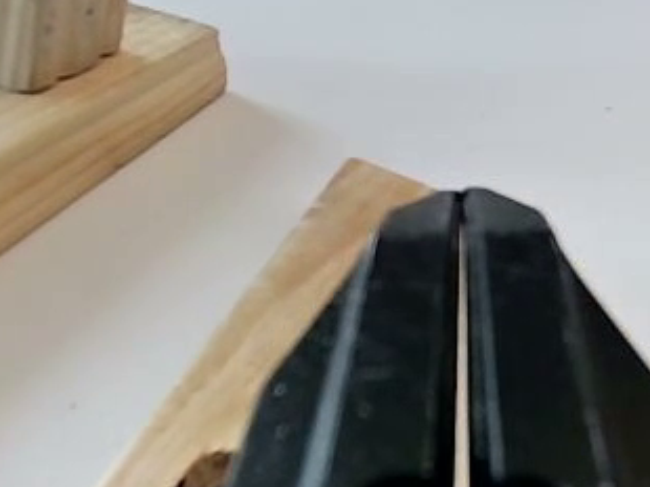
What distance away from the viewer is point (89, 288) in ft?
0.57

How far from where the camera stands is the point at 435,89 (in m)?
0.26

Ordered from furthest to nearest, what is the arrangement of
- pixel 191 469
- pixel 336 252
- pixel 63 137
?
pixel 63 137
pixel 336 252
pixel 191 469

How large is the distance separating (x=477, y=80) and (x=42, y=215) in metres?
0.17

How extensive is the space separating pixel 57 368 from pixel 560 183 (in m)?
0.16

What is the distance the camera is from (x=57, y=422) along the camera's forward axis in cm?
14.5

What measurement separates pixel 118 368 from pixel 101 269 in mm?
33

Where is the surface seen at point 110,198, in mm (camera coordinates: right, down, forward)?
(-61, -14, 200)

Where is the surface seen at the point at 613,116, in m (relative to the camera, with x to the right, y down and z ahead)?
(0.122, -0.054, 0.251)

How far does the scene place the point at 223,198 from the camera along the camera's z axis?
0.20 m

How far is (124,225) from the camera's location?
0.19m

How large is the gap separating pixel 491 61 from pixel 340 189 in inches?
6.00

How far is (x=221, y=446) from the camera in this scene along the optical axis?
0.388 ft

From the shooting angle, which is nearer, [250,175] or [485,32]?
[250,175]

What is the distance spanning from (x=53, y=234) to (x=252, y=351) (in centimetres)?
8.3

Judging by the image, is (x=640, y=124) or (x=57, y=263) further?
(x=640, y=124)

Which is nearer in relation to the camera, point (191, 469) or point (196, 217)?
point (191, 469)

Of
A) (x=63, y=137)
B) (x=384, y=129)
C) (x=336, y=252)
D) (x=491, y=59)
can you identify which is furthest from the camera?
(x=491, y=59)

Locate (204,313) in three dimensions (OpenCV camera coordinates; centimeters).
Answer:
(-2.9, 1.7, 16.7)

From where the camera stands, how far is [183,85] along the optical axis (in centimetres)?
22.6

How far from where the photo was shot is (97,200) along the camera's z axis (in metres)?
0.20

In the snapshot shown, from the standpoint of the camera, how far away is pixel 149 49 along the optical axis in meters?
0.22

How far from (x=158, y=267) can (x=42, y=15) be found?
0.239ft
